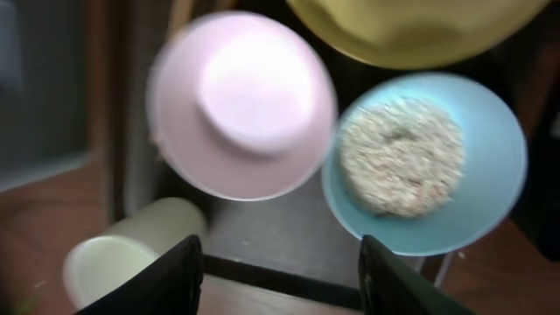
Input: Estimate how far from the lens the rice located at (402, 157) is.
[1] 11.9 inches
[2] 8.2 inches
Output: 2
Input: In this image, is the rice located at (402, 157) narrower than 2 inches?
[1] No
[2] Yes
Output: 1
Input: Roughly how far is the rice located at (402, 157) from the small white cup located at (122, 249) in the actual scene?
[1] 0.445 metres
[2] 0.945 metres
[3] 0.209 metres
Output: 3
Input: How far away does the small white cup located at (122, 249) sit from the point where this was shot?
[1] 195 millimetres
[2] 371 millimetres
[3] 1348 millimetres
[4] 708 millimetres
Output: 1
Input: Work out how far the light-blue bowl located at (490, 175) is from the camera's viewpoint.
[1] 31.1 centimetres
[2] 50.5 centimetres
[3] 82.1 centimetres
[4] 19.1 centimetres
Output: 4
